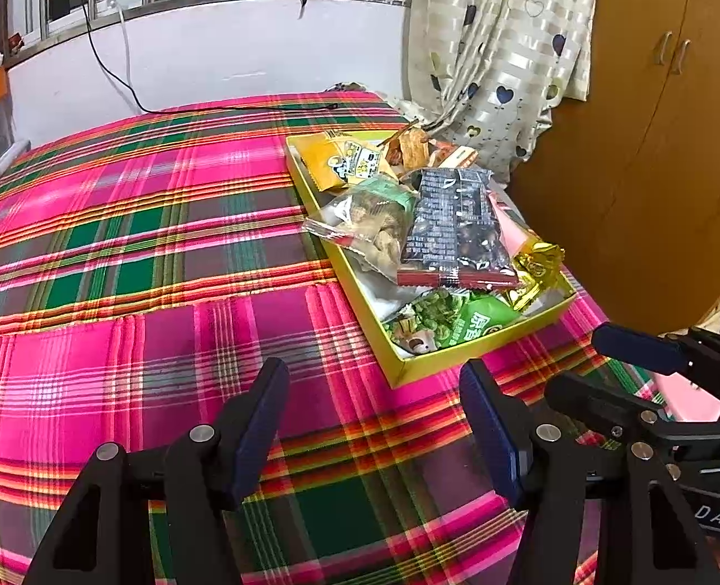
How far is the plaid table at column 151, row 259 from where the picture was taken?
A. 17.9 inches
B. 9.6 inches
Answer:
B
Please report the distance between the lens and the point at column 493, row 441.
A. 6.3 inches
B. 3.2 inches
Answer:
B
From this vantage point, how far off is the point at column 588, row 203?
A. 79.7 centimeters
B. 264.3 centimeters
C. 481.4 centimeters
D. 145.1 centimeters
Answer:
A
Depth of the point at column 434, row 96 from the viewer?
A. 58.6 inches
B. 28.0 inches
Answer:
B
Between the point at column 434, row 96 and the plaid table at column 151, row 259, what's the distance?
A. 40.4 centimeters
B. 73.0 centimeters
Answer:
B
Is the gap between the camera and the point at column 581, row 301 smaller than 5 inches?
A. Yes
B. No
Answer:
B
